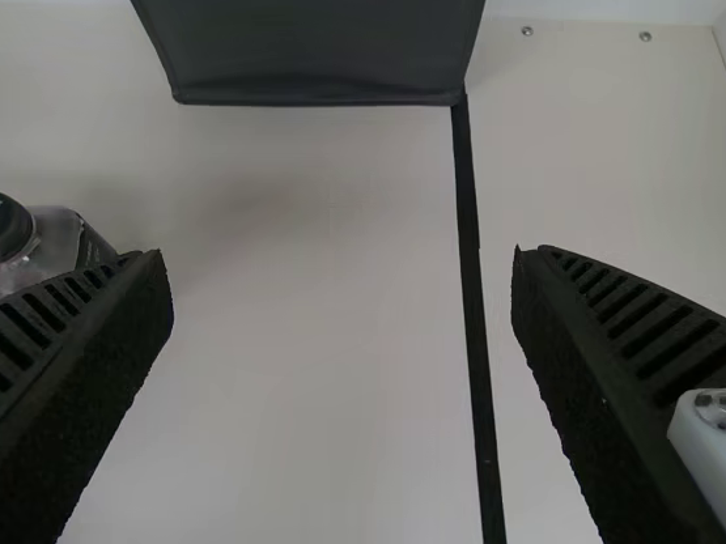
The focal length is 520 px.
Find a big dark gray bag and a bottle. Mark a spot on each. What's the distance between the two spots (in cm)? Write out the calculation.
Big dark gray bag: at (274, 11), depth: about 41.7 cm
Bottle: at (17, 246), depth: about 29.5 cm
Offset across the image: about 22.6 cm
Depth offset = 41.7 - 29.5 = 12.2 cm
Total distance = sqrt(offset across the image^2 + depth offset^2) = sqrt(22.6^2 + 12.2^2) = 25.7 cm
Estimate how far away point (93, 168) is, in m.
0.489
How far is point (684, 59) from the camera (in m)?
0.586
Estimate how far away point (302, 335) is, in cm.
43.1
